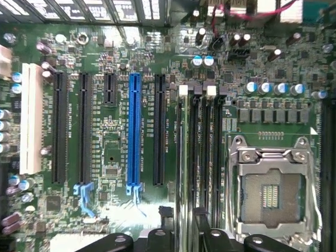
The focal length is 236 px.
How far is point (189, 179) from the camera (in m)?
0.20
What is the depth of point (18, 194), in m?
0.20
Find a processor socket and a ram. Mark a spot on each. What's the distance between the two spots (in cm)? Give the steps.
Processor socket: pixel (269, 189), depth ~ 20.1 cm
Ram: pixel (185, 154), depth ~ 20.0 cm
Gap across the image ~ 7.8 cm
Depth gap = 20.1 - 20.0 = 0.1 cm
Total distance = sqrt(gap across the image**2 + depth gap**2) = sqrt(7.8**2 + 0.1**2) = 7.8 cm
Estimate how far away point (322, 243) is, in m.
0.20
